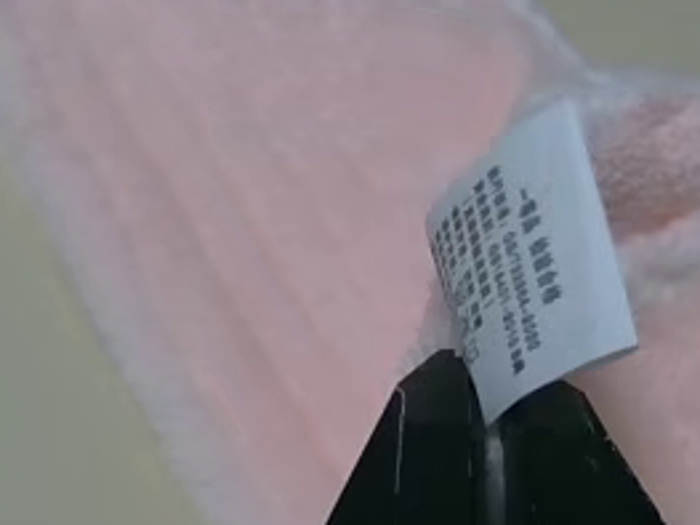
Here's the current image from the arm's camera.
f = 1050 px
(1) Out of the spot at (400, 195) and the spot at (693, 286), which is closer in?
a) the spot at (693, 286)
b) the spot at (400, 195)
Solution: a)
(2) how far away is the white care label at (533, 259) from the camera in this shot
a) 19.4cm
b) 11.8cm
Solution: b)
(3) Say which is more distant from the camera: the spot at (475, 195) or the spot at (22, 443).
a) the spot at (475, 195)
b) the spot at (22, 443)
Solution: b)
